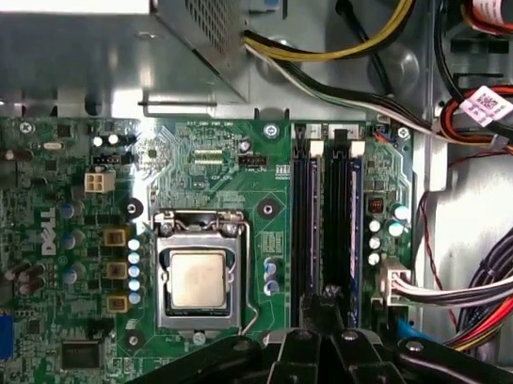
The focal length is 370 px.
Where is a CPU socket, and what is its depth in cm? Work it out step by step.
Location: (198, 243)
Endpoints: (200, 210), (200, 329)
Size in the image = 329 − 210 = 119 px
True size ≈ 6.6 cm
Distance = focal length × true size / size in the image = 370 × 6.6 / 119 = 20.5 cm
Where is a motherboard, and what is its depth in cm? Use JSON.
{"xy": [156, 237], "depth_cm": 20.1}
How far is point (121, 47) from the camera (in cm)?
8.6
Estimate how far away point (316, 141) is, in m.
0.187
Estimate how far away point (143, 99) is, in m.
0.195
